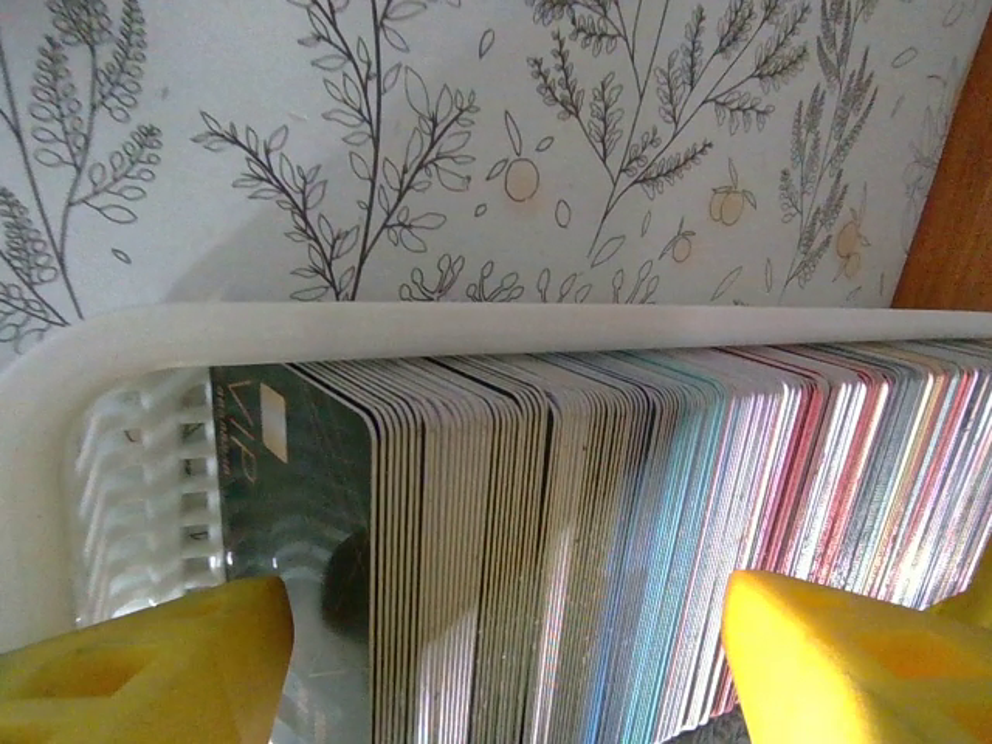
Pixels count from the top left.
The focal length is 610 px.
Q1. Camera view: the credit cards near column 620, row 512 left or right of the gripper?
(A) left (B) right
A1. (B)

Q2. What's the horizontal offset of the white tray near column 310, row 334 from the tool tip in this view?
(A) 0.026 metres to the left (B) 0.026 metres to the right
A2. (A)

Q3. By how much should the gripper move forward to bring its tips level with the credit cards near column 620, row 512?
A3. 0.009 metres

